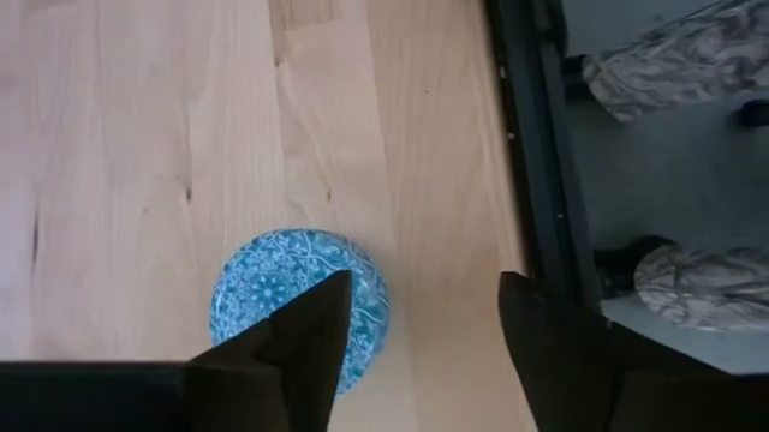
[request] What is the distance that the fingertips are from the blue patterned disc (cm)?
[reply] 5.0
